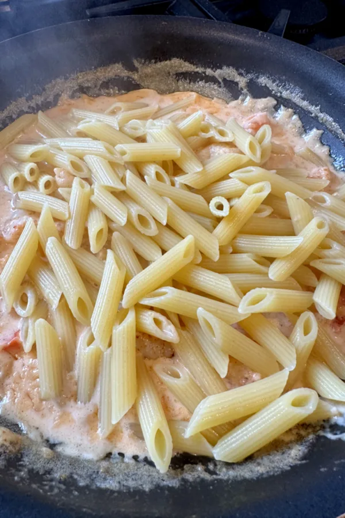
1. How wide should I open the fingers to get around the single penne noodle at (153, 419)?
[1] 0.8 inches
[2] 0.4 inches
[2]
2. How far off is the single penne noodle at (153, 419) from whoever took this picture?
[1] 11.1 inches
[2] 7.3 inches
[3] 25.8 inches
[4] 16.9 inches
[1]
